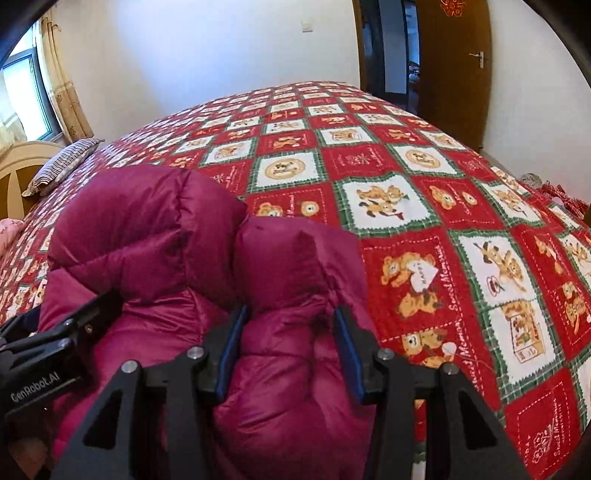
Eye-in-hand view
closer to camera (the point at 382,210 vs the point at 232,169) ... The point at 382,210
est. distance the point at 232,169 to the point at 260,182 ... 67 millimetres
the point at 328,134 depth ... 351 millimetres
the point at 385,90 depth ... 3100 millimetres
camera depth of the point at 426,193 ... 213 millimetres
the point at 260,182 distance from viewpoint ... 266 millimetres
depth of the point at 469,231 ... 167 millimetres
